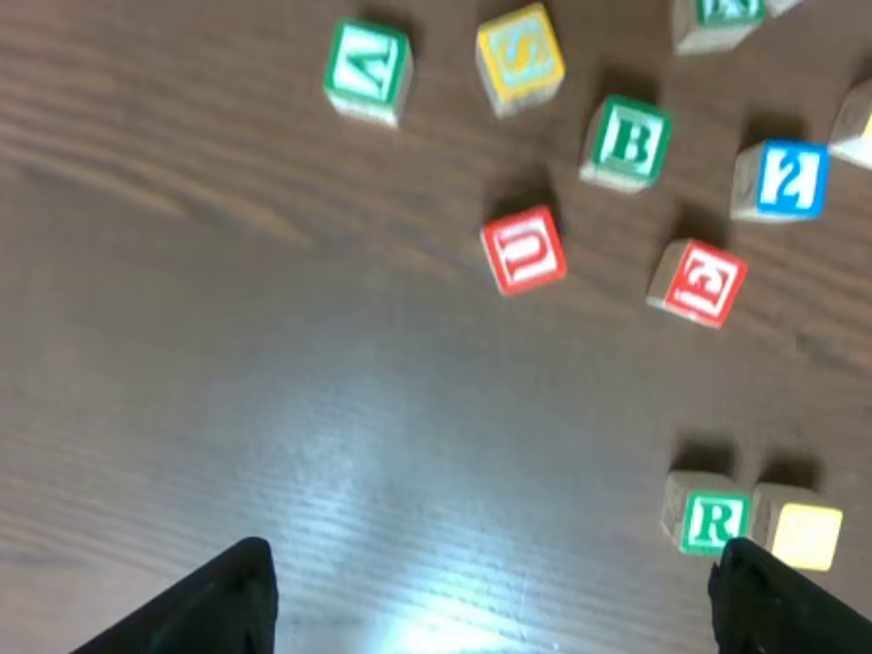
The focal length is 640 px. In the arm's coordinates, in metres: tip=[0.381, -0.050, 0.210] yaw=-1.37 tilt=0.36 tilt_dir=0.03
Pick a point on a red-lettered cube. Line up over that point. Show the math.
Red-lettered cube: at (519, 237)
Going straight down, the gripper lands at: (459, 377)
Offset right in the picture ≈ 0.026 m
Offset up in the picture ≈ 0.065 m
Picture right, in the arm's axes = (cos(yaw), sin(yaw)) = (cos(-1.37), sin(-1.37)) = (0.199, -0.980)
Picture up, in the arm's axes = (-sin(yaw), cos(yaw)) = (0.980, 0.199)
Move = offset right · picture right + offset up · picture up = 0.026 · (0.199, -0.980) + 0.065 · (0.980, 0.199) = (0.069, -0.013) m
Goal = tip + move = (0.381, -0.050) + (0.069, -0.013) = (0.450, -0.063) m
Length of the move = √(0.069² + (-0.013)²) = 0.070 m
Lined up before moving (within 0.02 m)? 0.070 ≥ 0.02, so no
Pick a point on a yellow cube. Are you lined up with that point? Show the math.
Yellow cube: at (519, 65)
Going straight down, the gripper lands at: (459, 377)
Offset right in the picture ≈ 0.025 m
Offset up in the picture ≈ 0.137 m
Picture right, in the arm's axes = (cos(yaw), sin(yaw)) = (cos(-1.37), sin(-1.37)) = (0.199, -0.980)
Picture up, in the arm's axes = (-sin(yaw), cos(yaw)) = (0.980, 0.199)
Move = offset right · picture right + offset up · picture up = 0.025 · (0.199, -0.980) + 0.137 · (0.980, 0.199) = (0.139, 0.003) m
Goal = tip + move = (0.381, -0.050) + (0.139, 0.003) = (0.520, -0.047) m
Length of the move = √(0.139² + 0.003²) = 0.139 m
Lined up (within 0.02 m)? 0.139 ≥ 0.02, so no
